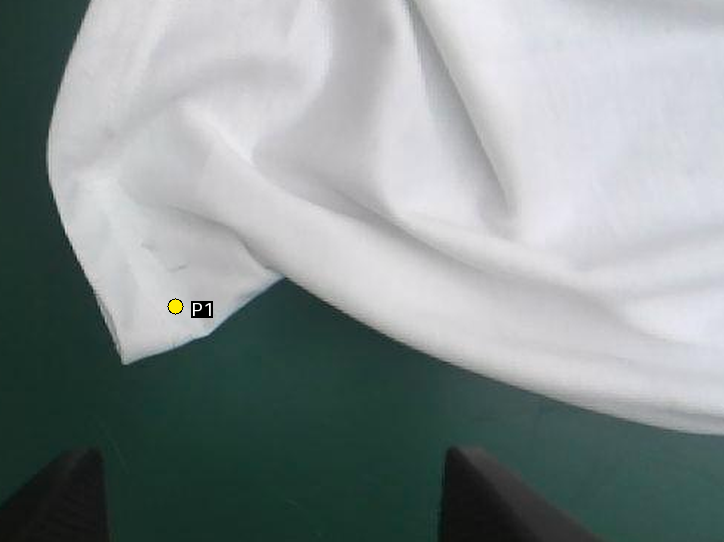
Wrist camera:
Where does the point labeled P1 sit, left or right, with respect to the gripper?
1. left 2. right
1. left
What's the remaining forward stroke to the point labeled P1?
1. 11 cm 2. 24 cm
1. 11 cm
